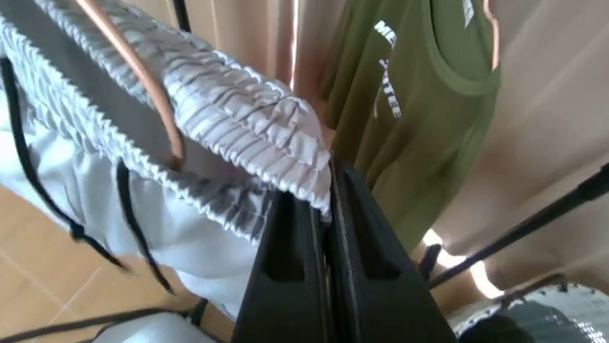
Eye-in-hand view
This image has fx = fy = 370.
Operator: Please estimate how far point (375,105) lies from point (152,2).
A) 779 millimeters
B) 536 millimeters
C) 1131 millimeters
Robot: A
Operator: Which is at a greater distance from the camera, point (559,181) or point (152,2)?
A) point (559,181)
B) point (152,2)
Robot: B
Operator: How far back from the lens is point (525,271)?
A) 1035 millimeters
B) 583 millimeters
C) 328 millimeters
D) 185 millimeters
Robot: A
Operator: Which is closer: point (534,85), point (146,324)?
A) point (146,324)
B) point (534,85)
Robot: B
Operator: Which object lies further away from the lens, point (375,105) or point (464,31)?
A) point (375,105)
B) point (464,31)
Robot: A
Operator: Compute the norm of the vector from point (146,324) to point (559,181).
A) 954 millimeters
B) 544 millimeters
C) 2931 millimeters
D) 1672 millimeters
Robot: A
